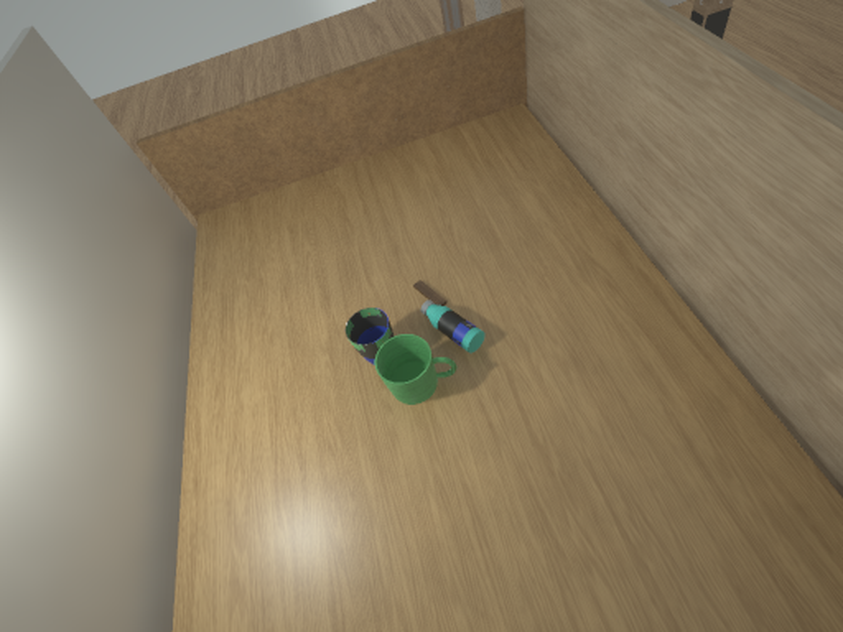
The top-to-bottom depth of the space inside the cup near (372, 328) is 3.6 inches.
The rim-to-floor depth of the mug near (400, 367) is 3.2 inches.
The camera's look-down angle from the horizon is 52 degrees.
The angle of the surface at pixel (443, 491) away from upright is 90 degrees.
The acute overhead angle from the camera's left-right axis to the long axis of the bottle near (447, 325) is 46 degrees.
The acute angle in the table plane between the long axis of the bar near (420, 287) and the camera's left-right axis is 50 degrees.
